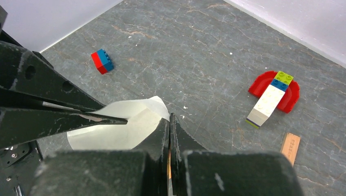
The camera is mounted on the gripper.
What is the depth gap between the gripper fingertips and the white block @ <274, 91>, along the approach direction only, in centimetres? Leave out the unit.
14.3
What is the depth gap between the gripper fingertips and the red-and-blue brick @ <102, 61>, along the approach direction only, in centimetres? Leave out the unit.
32.1
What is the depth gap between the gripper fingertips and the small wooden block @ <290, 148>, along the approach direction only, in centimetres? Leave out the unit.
6.3
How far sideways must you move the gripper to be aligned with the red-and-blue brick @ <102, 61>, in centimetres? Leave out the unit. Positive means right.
-20.0
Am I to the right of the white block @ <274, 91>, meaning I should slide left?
no
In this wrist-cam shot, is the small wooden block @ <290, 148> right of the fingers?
yes
